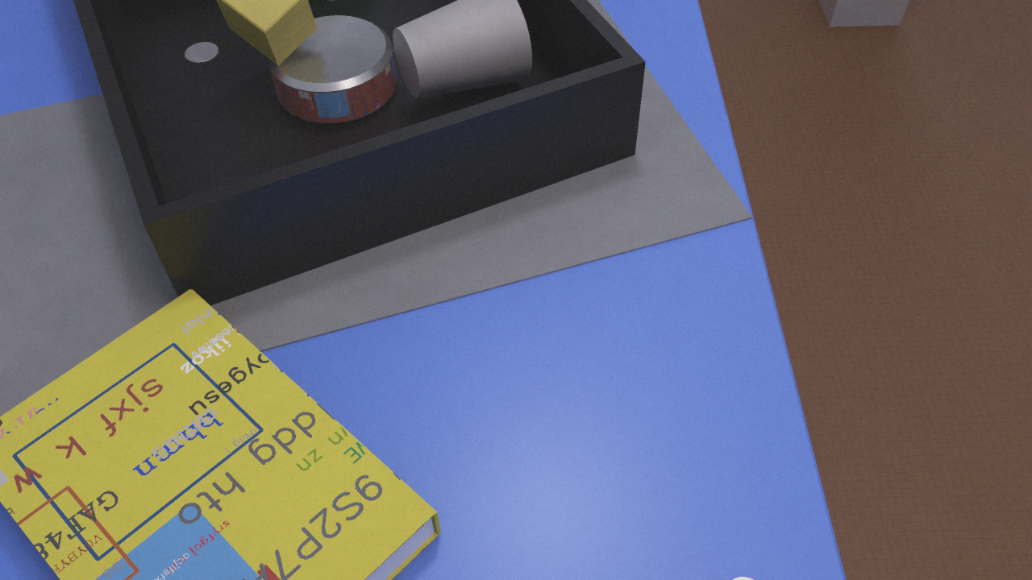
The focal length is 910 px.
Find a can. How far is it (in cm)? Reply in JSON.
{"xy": [337, 72], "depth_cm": 60.8}
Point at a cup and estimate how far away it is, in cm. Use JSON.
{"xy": [463, 47], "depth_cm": 59.8}
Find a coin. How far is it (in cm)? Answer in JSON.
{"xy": [201, 52], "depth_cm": 67.9}
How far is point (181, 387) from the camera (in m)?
0.468
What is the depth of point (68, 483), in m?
0.434
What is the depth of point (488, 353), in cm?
50.9
